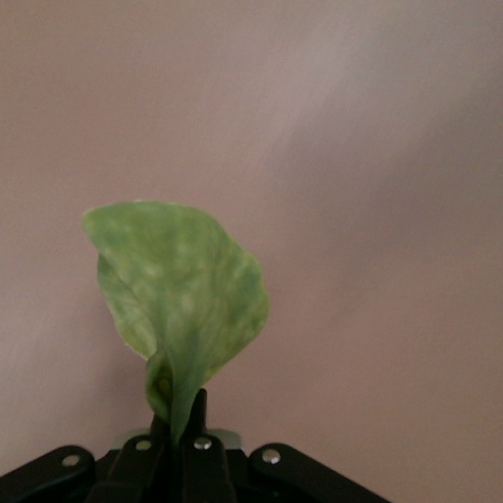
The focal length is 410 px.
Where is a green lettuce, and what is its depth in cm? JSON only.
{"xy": [185, 294], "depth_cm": 19.1}
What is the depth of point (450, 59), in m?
0.265
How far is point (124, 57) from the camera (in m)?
0.276
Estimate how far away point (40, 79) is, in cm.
28.0
